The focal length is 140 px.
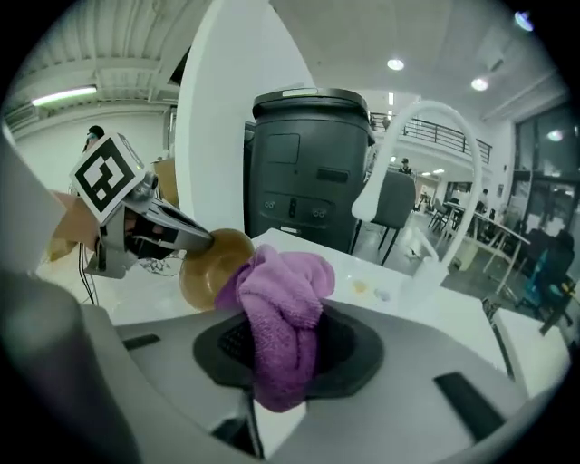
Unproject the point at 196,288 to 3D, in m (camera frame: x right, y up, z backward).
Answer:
(-0.131, -0.083, -0.160)

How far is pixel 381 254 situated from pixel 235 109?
66.11 inches

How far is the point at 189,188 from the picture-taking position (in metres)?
0.407

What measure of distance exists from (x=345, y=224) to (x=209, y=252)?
0.508m

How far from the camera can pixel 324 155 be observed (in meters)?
0.468

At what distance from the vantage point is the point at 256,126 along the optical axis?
542 mm

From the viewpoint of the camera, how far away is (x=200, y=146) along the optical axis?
382 mm

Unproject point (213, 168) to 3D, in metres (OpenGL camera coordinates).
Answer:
(-0.290, 0.230, -0.451)

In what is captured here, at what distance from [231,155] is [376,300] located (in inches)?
26.36

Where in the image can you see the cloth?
[282, 313]

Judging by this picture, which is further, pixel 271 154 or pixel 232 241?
pixel 271 154

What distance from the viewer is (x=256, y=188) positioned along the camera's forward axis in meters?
0.616

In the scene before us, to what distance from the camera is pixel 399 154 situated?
3316mm

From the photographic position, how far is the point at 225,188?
1.714 feet

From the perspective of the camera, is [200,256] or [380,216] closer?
[200,256]

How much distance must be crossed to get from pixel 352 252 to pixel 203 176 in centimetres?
145.1

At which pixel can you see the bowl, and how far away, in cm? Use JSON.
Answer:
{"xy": [206, 269], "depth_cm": 18.1}

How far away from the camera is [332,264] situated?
33.1 cm
